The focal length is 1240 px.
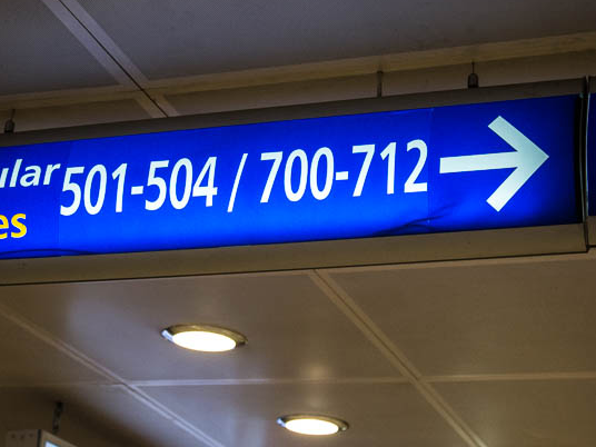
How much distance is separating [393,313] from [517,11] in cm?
149

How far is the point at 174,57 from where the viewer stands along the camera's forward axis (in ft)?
9.24

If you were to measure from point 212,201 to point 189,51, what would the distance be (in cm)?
53

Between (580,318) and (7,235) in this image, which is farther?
(580,318)

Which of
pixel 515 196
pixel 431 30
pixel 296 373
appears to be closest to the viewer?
pixel 515 196

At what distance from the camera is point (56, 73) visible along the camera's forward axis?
2902mm

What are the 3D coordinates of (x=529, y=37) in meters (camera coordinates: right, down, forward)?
(0.50, -0.40, 2.65)

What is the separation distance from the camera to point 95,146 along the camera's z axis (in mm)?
2573

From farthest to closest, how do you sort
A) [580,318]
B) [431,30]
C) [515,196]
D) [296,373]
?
[296,373] → [580,318] → [431,30] → [515,196]

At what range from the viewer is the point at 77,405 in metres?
5.13

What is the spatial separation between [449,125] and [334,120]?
0.23 meters

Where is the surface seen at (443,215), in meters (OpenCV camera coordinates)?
(0.26, -0.01, 2.19)

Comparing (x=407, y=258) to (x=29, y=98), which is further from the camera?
(x=29, y=98)

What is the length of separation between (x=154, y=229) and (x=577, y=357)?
214 cm

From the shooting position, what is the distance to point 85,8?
2.66m

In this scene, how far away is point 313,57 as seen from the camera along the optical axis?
9.17ft

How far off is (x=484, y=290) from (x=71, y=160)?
151 cm

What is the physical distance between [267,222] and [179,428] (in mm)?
3187

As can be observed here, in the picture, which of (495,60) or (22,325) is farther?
(22,325)

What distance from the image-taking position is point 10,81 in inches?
116

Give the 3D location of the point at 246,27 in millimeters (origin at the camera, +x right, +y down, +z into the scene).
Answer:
(-112, -425, 2690)

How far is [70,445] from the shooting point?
4.67m

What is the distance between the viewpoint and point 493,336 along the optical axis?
13.1ft
